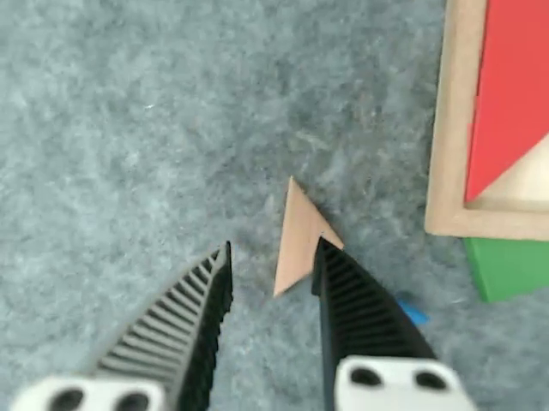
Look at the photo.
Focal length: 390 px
[INFO] sensor-to-surface at x=17, y=170 distance (millimeters): 154
[INFO] the surface at x=503, y=332 observed depth (millimeters): 166
[INFO] estimated depth of the surface at x=258, y=329 (millimeters): 164
